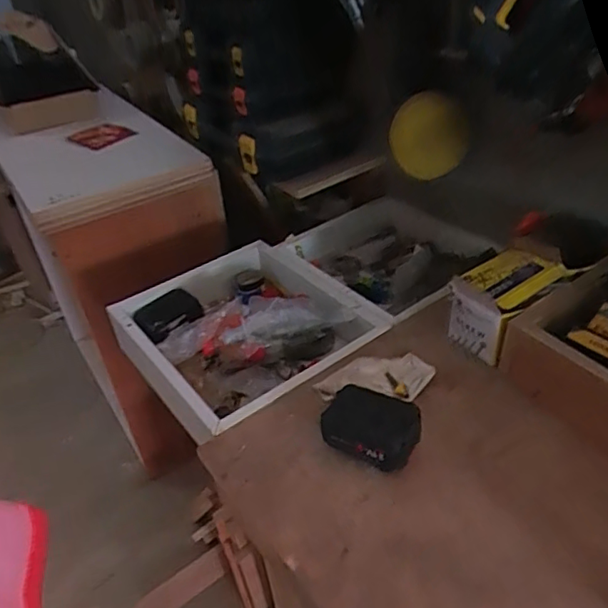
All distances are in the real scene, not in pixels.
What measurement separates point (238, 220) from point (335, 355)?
530mm

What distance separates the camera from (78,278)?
121.8cm

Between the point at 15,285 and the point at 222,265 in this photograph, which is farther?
the point at 15,285

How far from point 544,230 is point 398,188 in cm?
41.1

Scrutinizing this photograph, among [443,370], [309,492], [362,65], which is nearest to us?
[309,492]

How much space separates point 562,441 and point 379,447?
0.23 m

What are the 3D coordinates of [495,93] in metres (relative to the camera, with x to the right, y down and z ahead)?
(0.268, -0.295, 0.775)

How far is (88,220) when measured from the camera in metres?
1.11

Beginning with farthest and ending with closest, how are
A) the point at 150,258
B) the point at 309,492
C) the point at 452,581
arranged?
the point at 150,258 → the point at 309,492 → the point at 452,581

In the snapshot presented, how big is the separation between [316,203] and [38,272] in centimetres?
124.9

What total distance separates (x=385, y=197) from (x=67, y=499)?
1.25 m

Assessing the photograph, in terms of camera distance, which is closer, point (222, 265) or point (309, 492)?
point (309, 492)

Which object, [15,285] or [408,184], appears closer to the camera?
[408,184]

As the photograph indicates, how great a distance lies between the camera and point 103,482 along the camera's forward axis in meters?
1.63

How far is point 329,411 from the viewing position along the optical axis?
71.0 cm

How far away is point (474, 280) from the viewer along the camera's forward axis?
82.5 centimetres

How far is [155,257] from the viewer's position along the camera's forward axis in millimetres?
1238

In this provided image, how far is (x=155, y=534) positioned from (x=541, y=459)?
114.2cm

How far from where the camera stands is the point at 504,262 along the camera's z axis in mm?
842

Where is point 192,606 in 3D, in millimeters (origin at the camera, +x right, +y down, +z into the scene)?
(-272, 737, 1345)

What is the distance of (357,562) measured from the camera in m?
0.60

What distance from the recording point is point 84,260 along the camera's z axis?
1191 millimetres

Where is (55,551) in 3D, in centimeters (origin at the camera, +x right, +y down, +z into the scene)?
(-67.2, 67.0, 149.4)
